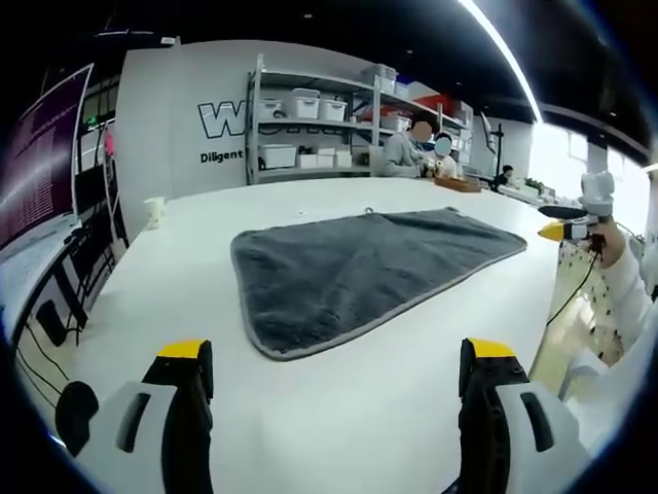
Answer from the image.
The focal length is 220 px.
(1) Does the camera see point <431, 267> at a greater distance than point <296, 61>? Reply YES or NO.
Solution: NO
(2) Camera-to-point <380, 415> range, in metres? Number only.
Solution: 0.13
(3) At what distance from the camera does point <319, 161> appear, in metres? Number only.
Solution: 2.57
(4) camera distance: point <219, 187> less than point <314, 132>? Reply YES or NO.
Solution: YES
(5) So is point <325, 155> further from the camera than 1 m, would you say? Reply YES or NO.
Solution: YES
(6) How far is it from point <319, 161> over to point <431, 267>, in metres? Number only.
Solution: 2.52
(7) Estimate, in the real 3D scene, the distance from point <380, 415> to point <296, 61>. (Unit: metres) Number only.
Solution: 3.36
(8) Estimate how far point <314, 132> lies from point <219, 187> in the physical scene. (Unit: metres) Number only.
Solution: 1.47
